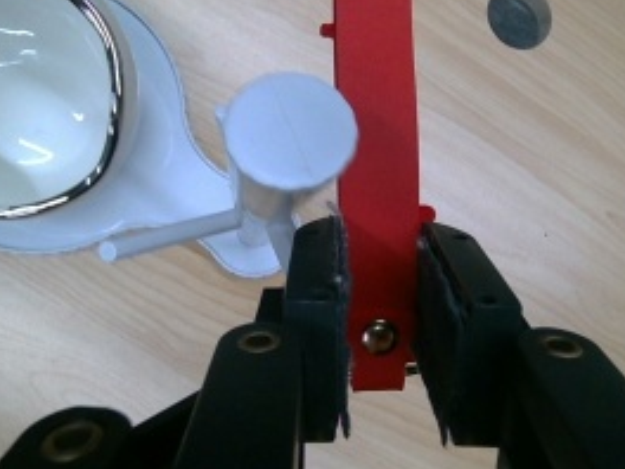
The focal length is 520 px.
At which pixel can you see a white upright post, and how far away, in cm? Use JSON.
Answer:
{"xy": [290, 136], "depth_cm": 7.3}

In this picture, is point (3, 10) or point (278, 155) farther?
point (3, 10)

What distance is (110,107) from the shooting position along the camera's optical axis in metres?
0.247

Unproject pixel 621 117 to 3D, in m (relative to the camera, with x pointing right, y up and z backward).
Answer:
(0.225, 0.085, -0.363)

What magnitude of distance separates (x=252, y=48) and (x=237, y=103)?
11.17 inches

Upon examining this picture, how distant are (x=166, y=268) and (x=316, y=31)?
18.2cm

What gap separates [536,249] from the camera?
13.85 inches

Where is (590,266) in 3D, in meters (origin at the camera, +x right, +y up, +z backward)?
(0.198, -0.023, -0.356)

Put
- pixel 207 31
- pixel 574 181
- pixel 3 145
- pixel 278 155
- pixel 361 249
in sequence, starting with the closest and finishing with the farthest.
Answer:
pixel 278 155
pixel 361 249
pixel 3 145
pixel 207 31
pixel 574 181

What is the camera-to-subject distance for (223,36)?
33.7cm

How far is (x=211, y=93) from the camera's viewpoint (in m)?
0.335

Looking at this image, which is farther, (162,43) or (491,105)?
(491,105)

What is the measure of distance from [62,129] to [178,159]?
6.8 centimetres

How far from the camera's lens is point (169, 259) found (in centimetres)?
32.6

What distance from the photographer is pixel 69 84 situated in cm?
31.0

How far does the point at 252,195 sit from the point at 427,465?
315mm

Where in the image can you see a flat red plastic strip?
(375, 117)

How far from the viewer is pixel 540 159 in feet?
1.166

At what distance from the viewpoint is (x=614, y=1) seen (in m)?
0.367
